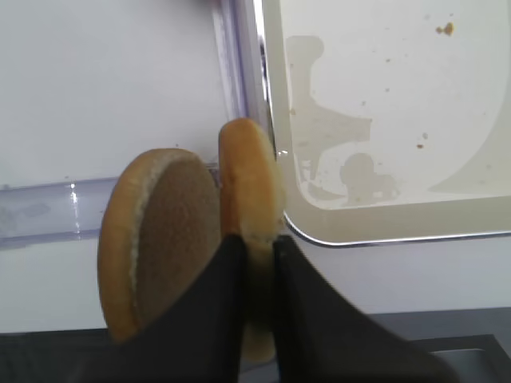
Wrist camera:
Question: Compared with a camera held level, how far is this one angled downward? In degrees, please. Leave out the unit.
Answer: 69

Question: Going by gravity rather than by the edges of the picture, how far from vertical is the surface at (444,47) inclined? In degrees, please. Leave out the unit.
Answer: 89

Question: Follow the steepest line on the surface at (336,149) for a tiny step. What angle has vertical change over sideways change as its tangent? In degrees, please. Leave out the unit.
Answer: 0

